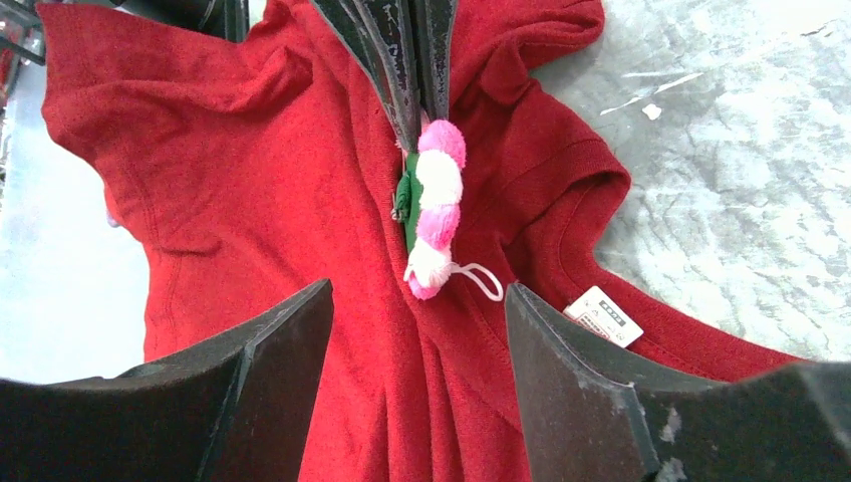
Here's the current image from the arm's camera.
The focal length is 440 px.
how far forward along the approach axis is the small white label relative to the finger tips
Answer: 7 millimetres
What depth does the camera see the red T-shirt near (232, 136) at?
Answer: 327 millimetres
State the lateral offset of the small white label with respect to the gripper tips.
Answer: 70 millimetres right
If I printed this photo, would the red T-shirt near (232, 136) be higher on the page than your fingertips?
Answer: yes
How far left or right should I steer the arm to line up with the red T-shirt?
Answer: 147 millimetres left
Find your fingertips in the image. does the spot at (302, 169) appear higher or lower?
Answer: higher
